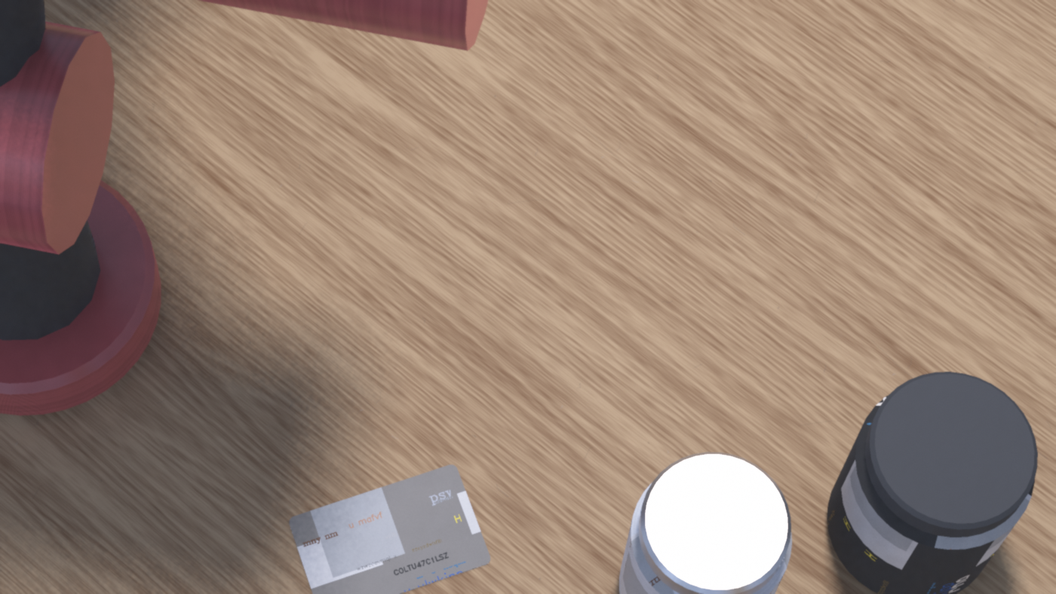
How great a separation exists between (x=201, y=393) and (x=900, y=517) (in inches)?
13.80

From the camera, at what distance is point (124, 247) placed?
1.062 m

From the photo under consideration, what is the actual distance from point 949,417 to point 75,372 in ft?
1.353

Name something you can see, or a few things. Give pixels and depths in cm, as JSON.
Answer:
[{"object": "jar", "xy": [932, 485], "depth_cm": 94.6}]

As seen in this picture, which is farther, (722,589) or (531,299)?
(531,299)

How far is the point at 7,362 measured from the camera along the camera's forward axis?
1.034 m

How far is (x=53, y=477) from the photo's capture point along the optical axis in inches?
41.21

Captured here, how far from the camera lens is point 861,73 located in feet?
3.804

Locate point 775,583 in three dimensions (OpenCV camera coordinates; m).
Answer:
(0.109, 0.127, 0.952)

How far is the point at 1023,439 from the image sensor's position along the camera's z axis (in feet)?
3.140

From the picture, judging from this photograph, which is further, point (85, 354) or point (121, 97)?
point (121, 97)

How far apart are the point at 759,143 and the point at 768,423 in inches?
6.27

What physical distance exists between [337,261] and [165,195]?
97 mm

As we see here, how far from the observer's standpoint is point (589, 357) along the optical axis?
108.3cm

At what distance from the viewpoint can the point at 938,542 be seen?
0.954m

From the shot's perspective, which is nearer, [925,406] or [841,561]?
[925,406]

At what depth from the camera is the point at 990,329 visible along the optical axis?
1097 millimetres

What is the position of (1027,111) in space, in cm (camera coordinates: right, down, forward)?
(26.8, -10.0, 115.3)
